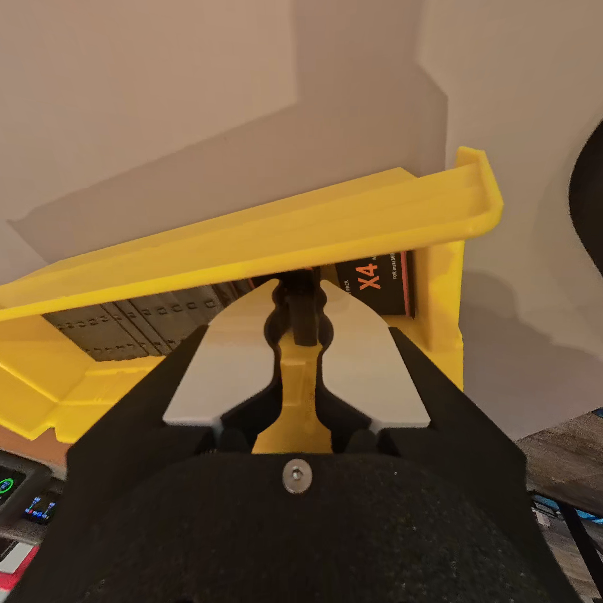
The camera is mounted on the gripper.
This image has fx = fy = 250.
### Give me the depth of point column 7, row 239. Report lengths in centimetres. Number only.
20.7

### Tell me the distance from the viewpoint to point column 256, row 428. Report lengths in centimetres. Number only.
7.3

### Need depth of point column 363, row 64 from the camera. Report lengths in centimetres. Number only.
10.6

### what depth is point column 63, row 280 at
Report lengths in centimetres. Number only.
10.9

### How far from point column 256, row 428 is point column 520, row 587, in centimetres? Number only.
5.8

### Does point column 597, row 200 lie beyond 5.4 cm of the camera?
Yes

